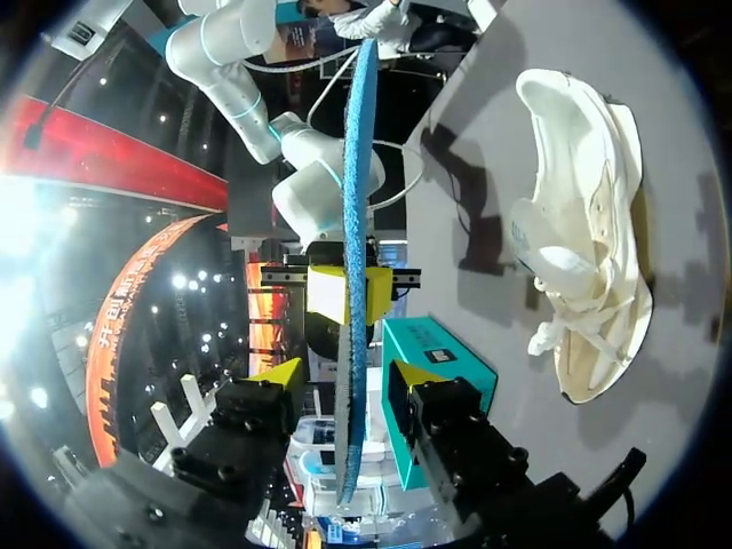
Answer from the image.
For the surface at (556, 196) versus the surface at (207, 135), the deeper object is the surface at (207, 135).
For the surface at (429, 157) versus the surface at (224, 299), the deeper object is the surface at (224, 299).
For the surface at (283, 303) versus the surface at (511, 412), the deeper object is the surface at (283, 303).
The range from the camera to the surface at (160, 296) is 349 centimetres.
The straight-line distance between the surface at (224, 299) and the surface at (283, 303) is 159 centimetres.
